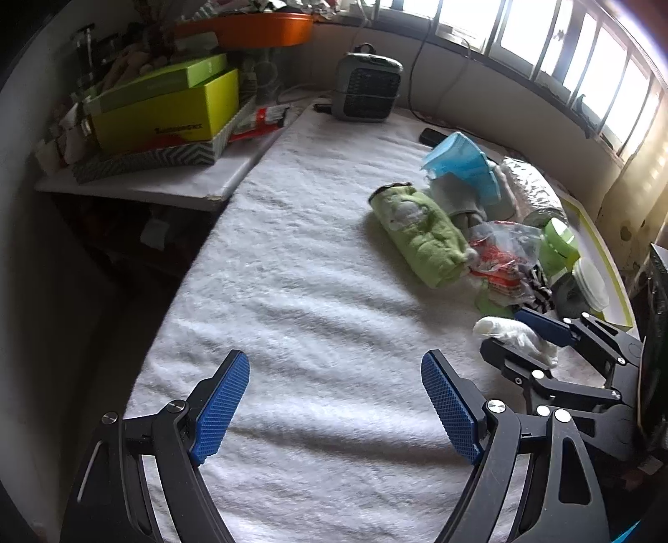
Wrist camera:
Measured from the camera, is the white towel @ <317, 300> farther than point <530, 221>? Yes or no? no
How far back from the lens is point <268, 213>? 240 millimeters
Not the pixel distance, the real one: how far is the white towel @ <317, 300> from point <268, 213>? 106 millimeters
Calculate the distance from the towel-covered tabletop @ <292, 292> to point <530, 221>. 307 millimeters
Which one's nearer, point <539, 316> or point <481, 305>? point <539, 316>
